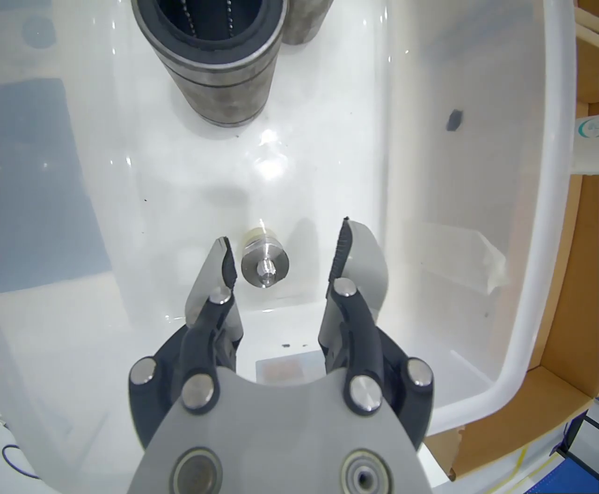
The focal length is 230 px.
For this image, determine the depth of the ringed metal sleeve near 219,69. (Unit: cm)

7.3 cm

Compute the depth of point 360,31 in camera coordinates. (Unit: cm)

14.0 cm

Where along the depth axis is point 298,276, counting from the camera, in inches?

6.7 in

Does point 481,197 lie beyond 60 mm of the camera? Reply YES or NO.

YES

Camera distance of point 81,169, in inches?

5.1 in

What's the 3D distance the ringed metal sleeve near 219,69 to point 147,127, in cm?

8.7 cm

